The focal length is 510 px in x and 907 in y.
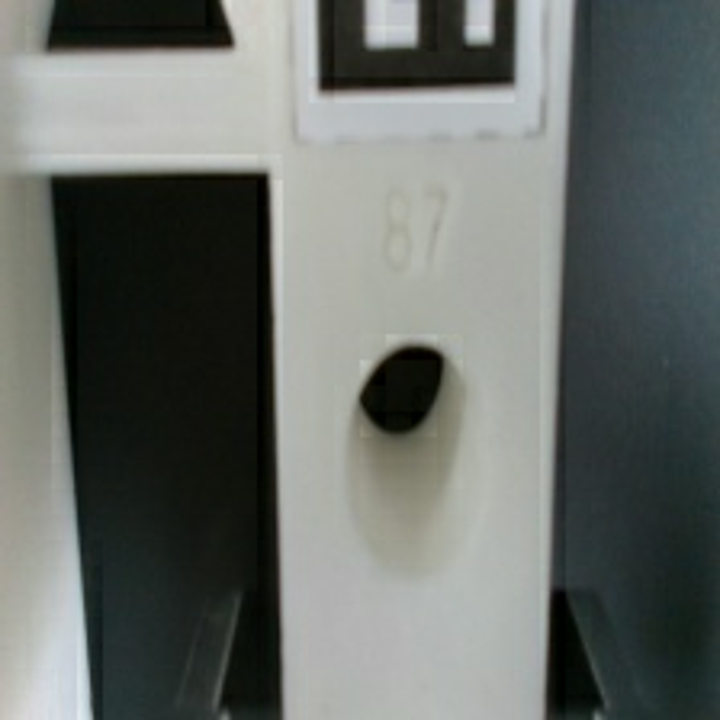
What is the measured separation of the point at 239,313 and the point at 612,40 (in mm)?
64

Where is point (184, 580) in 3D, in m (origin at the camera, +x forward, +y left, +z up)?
(0.091, 0.032, -0.023)

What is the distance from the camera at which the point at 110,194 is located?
8.2 cm

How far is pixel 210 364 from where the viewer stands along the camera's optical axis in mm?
86

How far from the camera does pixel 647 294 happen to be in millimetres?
83

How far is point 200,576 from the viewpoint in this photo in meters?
0.09

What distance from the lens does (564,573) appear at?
0.09 m

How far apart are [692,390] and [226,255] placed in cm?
7.9

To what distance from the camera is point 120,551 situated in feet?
0.29

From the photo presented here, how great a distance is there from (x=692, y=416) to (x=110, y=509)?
9.9cm

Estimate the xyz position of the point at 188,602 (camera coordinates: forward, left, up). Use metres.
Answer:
(0.091, 0.032, -0.025)

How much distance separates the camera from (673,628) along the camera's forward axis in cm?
9.1

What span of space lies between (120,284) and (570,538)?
0.08m

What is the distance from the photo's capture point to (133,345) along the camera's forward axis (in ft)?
0.28
